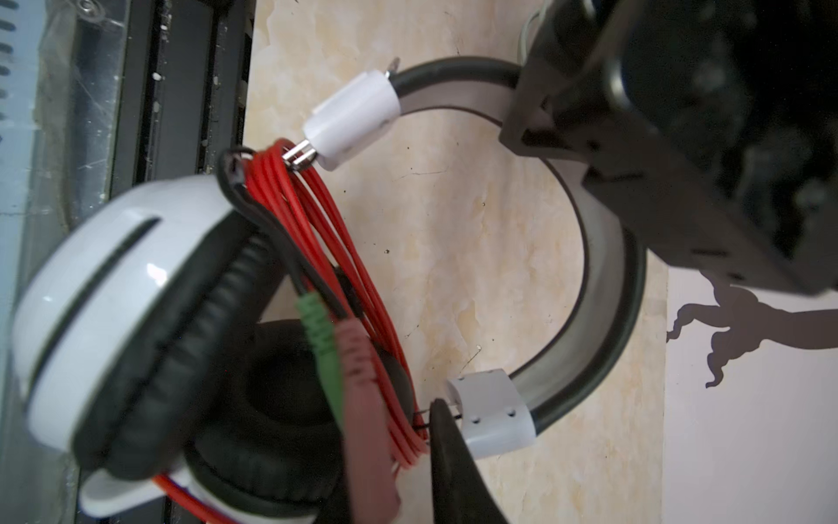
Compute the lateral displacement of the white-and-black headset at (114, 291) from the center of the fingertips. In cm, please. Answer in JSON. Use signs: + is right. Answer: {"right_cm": -7.3}
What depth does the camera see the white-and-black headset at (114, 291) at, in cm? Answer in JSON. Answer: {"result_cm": 7.4}
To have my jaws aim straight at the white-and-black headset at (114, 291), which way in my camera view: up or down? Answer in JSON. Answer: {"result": "up"}
